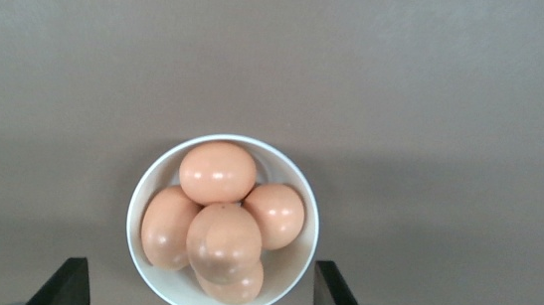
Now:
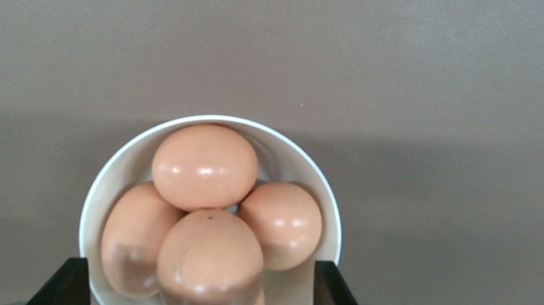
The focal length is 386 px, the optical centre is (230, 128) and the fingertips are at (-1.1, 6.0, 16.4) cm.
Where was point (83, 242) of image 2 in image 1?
[129, 231]
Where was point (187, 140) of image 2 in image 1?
[204, 153]
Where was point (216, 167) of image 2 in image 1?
[225, 173]
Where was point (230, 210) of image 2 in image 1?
[236, 203]
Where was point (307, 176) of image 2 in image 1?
[293, 179]
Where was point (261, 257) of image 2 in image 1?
[259, 238]
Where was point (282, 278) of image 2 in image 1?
[277, 258]
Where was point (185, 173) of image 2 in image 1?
[203, 177]
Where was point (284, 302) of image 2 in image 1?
[279, 276]
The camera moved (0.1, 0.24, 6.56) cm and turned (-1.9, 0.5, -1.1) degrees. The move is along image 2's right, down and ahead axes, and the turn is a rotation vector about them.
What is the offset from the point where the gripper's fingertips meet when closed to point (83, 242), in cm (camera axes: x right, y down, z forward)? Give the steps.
Same point in image 1: (129, 231)
Lens distortion: small
With the camera's turn undone = (129, 231) rotated by (1.9, -0.5, 1.1) degrees = (124, 216)
Shift in x = 124 - 83 = 41 px
Pixels from centre = 124 - 230 = -106 px
Depth = (focal length · move right - pixels from centre · move ahead) / shift = (386 · 0.1 - (-106) · 6.56) / 41 = (38.6 - (-695.36)) / 41 = 733.96 / 41 = 17.9 cm
Right of the camera = (x - centre x) · depth / focal length = (83 - 230) · 17.9 / 386 = -6.8 cm
Down from the camera = (y - centre y) · depth / focal length = (242 - 128) · 17.9 / 386 = 5.3 cm
Offset = (right, down, depth) - fingertips = (-6.8, 5.3, 17.9) - (-1.1, 6.0, 16.4) = (-5.7, -0.7, 1.5) cm
Between the fingers? no
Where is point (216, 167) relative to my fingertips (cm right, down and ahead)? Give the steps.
Same point in image 1: (225, 173)
Lens distortion: small
With the camera's turn undone = (225, 173) rotated by (1.9, -0.5, 1.1) degrees = (221, 160)
Shift in y = 160 - 167 = -7 px, too small to triangulate
Estimated depth ≈ 16.9 cm
Right of the camera = (x - centre x) · depth / focal length = (216 - 230) · 16.9 / 386 = -0.6 cm
Down from the camera = (y - centre y) · depth / focal length = (167 - 128) · 16.9 / 386 = 1.7 cm
Offset = (right, down, depth) - fingertips = (-0.6, 1.7, 16.9) - (-1.1, 6.0, 16.4) = (0.5, -4.3, 0.5) cm
Between the fingers? no
